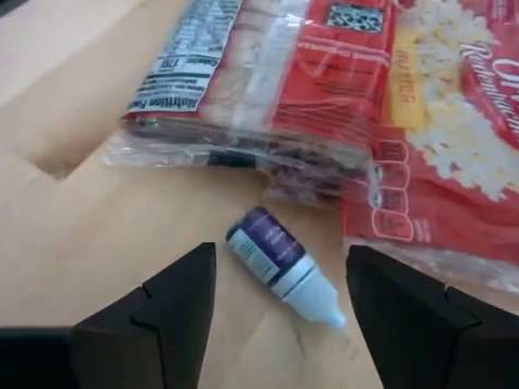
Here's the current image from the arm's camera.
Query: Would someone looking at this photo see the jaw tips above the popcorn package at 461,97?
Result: no
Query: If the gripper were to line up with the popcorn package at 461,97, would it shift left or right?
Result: right
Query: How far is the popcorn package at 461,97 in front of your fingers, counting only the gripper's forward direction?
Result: approx. 5.4 centimetres
